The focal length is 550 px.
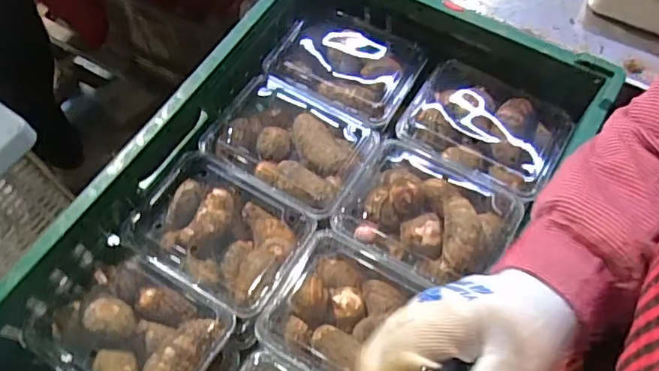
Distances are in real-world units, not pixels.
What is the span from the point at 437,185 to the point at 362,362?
1.155 feet

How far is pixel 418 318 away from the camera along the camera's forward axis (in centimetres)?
27.5

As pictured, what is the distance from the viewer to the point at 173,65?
1605mm

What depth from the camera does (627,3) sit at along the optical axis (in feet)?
1.992

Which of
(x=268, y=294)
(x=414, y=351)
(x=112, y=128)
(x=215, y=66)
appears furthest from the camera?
(x=112, y=128)

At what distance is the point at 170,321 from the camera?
0.561 metres

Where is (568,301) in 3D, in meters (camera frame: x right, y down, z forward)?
(0.127, 0.062, 0.291)

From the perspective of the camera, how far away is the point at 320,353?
19.89 inches

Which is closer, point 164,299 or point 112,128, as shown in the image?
point 164,299

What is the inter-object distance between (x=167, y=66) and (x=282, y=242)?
119.5 centimetres

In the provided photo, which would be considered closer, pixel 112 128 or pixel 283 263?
pixel 283 263

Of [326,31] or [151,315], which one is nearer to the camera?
[151,315]

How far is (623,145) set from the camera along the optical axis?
1.134ft

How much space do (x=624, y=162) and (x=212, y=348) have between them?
39.2 cm

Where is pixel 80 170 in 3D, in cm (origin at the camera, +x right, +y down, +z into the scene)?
(-66.1, -3.9, 145.2)

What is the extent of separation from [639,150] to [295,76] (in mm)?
417

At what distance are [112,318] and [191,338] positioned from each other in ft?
0.261

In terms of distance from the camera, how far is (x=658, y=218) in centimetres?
30.8

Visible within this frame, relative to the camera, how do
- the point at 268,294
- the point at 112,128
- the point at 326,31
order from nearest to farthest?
the point at 268,294 < the point at 326,31 < the point at 112,128

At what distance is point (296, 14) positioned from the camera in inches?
28.50

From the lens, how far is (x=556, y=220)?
0.322 m

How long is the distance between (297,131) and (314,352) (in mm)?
262

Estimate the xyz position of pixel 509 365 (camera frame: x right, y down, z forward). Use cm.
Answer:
(8.7, 8.7, 26.5)
